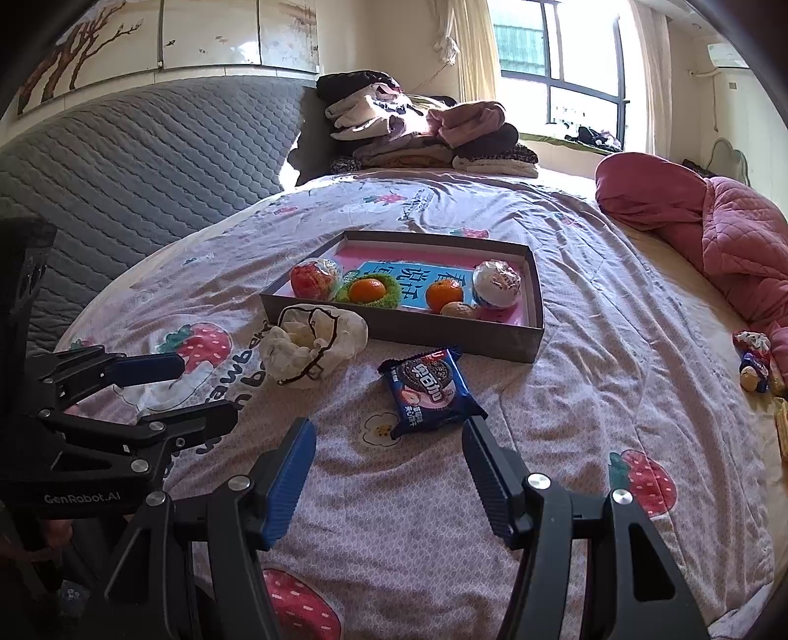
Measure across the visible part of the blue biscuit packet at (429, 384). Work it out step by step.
Actual size ≈ 5.8 cm
Edges: (422, 353), (439, 428)
Size in pixels = √((439 − 422)² + (428 − 353)²) = 77 px
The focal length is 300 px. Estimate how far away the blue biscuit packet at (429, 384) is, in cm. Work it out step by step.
Depth = focal length × actual size / size in pixels = 300 × 5.8 / 77 = 22.6 cm
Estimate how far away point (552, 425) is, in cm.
19.7
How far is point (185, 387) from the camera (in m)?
0.251
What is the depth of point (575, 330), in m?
0.285
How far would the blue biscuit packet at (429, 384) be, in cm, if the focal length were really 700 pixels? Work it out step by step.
Depth = focal length × actual size / size in pixels = 700 × 5.8 / 77 = 52.7 cm
